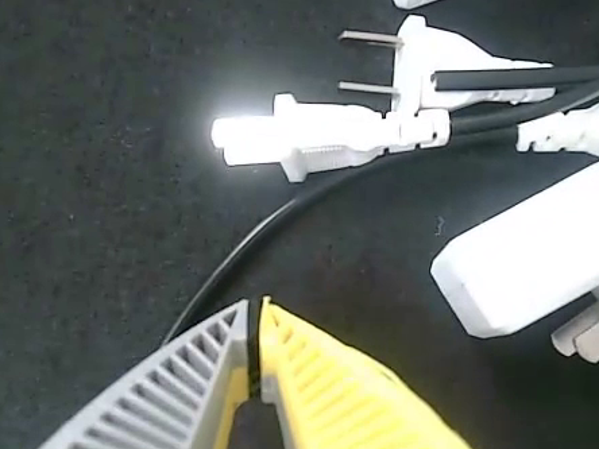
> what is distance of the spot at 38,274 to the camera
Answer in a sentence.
In camera coordinates, the spot at 38,274 has a depth of 148mm.
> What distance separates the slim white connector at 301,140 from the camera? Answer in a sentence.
The slim white connector at 301,140 appears at a camera distance of 133mm.
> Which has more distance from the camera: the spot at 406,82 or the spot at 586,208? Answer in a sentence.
Given the spot at 586,208 and the spot at 406,82, the farther one from the lens is the spot at 406,82.
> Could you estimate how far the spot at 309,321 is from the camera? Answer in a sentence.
In camera coordinates, the spot at 309,321 has a depth of 145mm.
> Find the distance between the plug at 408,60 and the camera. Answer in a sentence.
The range from the camera to the plug at 408,60 is 148mm.
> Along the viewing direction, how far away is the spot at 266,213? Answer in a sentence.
The camera sees the spot at 266,213 at a depth of 150mm.
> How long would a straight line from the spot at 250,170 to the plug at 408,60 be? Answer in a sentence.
The distance from the spot at 250,170 to the plug at 408,60 is 47mm.
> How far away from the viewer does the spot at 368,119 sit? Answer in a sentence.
The photo places the spot at 368,119 at a depth of 137mm.
